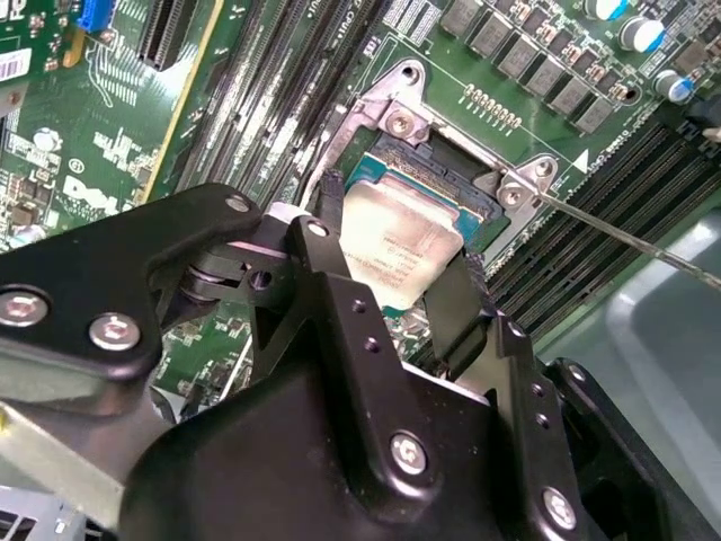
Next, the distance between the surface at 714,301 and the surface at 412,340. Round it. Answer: 11 centimeters
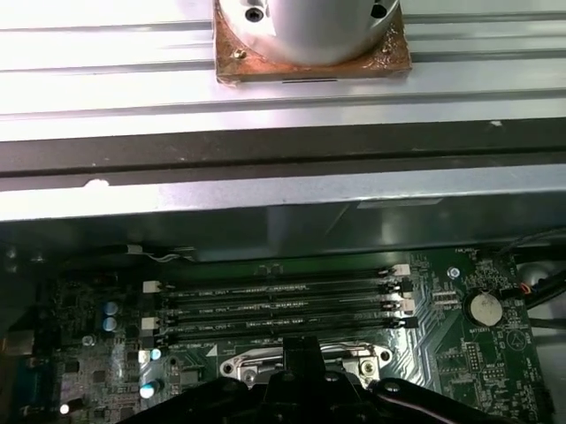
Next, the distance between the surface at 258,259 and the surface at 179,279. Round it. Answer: 5 centimeters
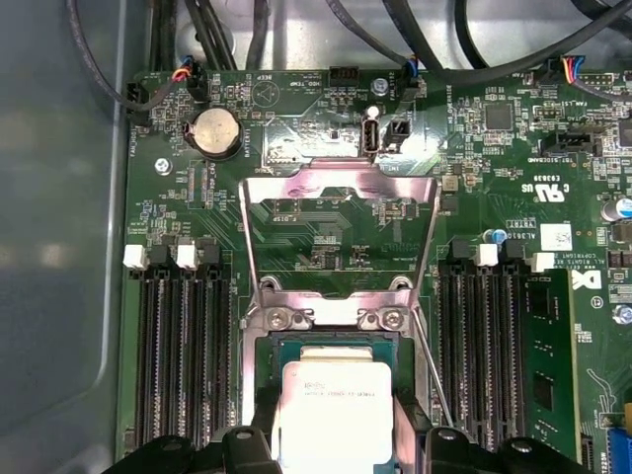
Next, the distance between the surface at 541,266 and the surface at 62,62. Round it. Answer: 18 centimeters
